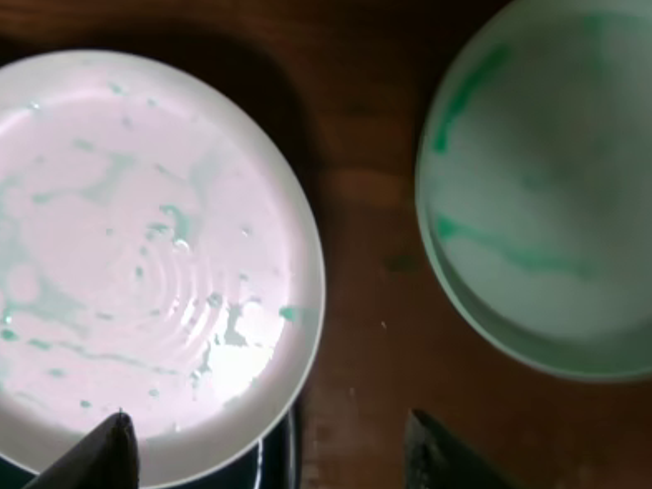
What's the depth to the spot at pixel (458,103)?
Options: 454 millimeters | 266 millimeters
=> 266 millimeters
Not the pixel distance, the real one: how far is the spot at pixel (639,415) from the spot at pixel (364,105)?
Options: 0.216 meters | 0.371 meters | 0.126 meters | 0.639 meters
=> 0.216 meters
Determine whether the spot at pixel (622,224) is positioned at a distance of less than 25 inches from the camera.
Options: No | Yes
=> Yes
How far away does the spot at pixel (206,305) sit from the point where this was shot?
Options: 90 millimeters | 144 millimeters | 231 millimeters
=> 231 millimeters
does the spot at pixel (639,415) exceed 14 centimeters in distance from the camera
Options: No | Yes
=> Yes
